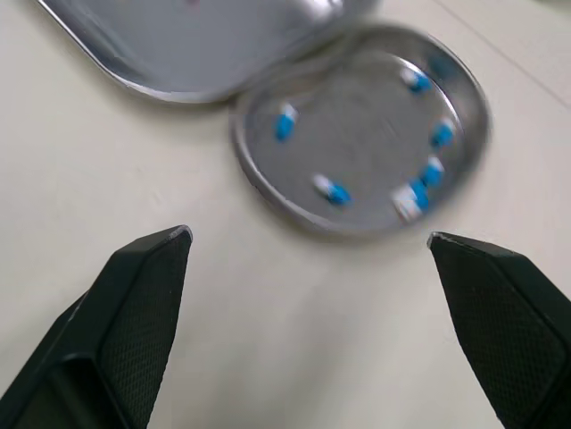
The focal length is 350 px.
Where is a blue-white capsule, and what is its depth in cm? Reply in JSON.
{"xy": [337, 196], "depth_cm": 18.6}
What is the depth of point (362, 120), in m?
0.219
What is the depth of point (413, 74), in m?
0.241
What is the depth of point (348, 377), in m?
0.151
